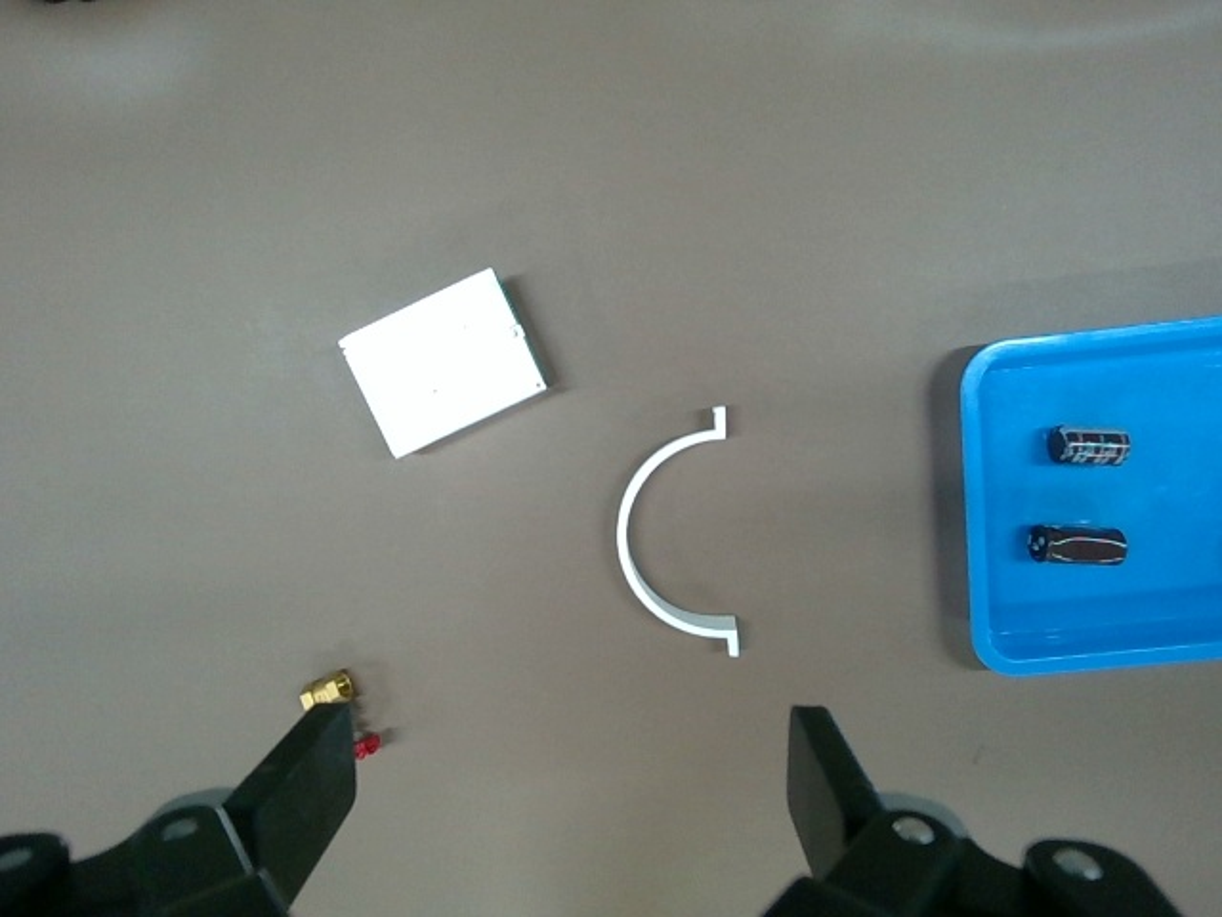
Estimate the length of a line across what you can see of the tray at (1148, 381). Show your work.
Real span ≈ 26.1 cm
Opposite edges: (1089, 331), (1104, 666)
Apparent span = √((1104 - 1089)² + (666 - 331)²) = 335 px
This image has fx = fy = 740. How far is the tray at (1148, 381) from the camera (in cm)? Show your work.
Distance from the camera = focal length · real span / apparent span = 740 · 26.1 / 335 = 57.7 cm
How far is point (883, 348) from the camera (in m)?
0.58
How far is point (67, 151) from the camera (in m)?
0.58
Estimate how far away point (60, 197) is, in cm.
58.6
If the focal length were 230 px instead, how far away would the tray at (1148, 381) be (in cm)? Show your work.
Distance from the camera = focal length · real span / apparent span = 230 · 26.1 / 335 = 17.9 cm
